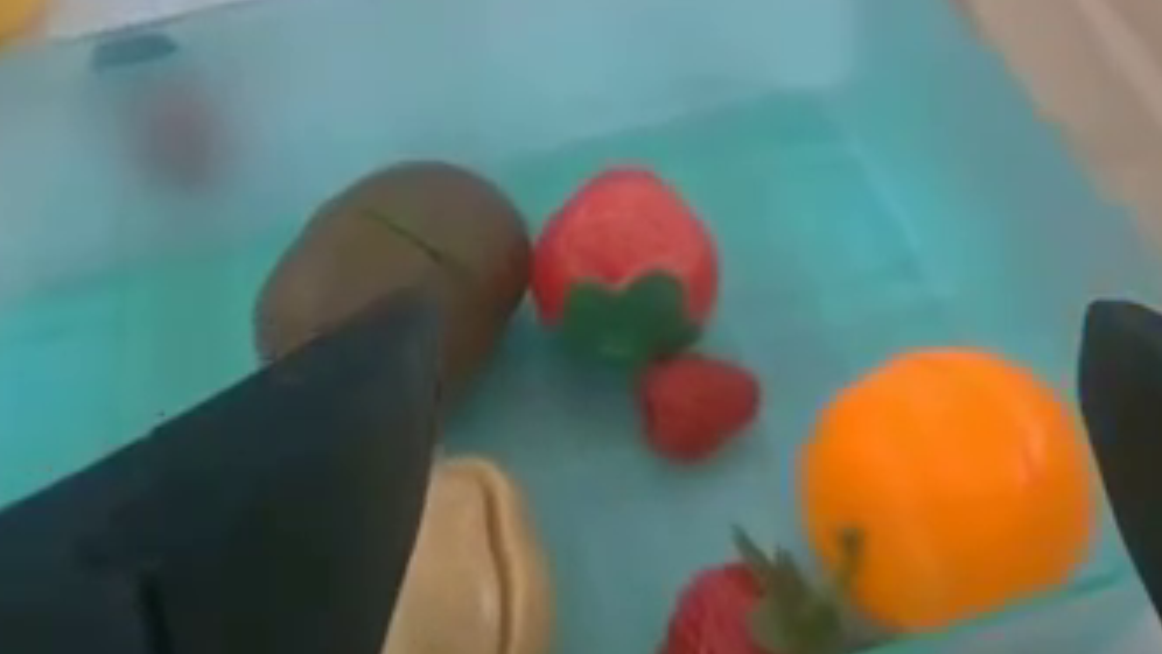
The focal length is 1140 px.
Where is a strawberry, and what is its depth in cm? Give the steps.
Position in the image: (694, 389)
Opposite edges: (642, 407), (757, 407)
Size in pixels = 757 - 642 = 115 px
Real size ≈ 2.6 cm
Distance from the camera = focal length * real size / size in pixels = 1140 * 2.6 / 115 = 25.8 cm
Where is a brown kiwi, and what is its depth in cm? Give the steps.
Position in the image: (425, 229)
Opposite edges: (293, 245), (520, 302)
Size in pixels = sqrt((520 - 293)^2 + (302 - 245)^2) = 234 px
Real size ≈ 5.1 cm
Distance from the camera = focal length * real size / size in pixels = 1140 * 5.1 / 234 = 24.8 cm
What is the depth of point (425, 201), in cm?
25.3
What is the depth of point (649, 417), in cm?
25.3
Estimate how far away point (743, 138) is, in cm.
32.6
